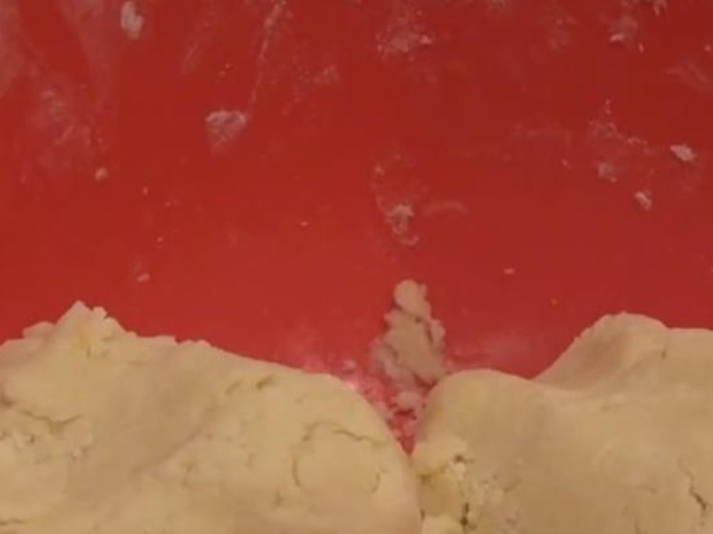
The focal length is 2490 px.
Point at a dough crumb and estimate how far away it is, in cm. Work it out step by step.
Pixel: (410, 348)
Opposite edges: (409, 414), (412, 281)
Span in pixels = √((412 − 409)² + (414 − 281)²) = 133 px
Real span ≈ 2.6 cm
Distance from the camera = focal length × real span ÷ span in pixels = 2490 × 2.6 ÷ 133 = 48.7 cm
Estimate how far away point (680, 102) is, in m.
0.468
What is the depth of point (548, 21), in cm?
46.5
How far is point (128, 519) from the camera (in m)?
0.387
